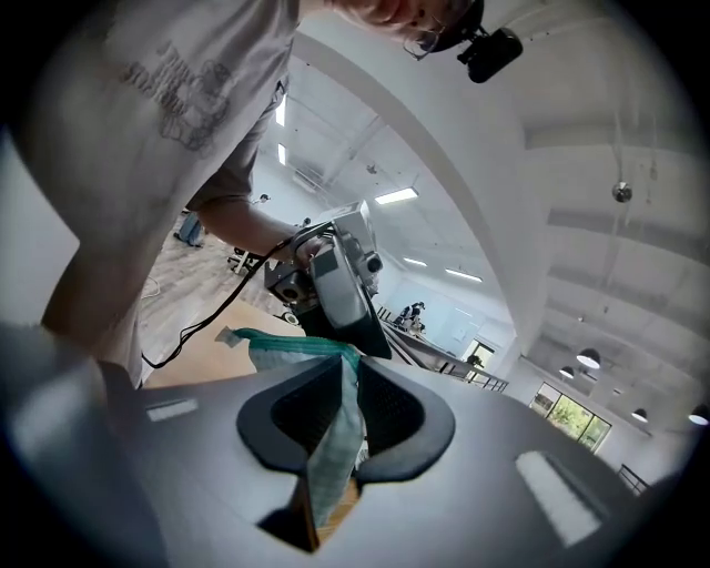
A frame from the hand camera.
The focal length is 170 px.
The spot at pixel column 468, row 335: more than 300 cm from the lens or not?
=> yep
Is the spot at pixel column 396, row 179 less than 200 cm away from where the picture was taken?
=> nope
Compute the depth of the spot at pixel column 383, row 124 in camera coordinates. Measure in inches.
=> About 86.5 in.
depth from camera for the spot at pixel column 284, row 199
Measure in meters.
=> Maybe 5.344 m.
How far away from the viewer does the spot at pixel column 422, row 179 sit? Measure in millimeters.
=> I'd say 3127 mm.
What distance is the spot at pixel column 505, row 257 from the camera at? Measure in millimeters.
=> I'd estimate 1455 mm.
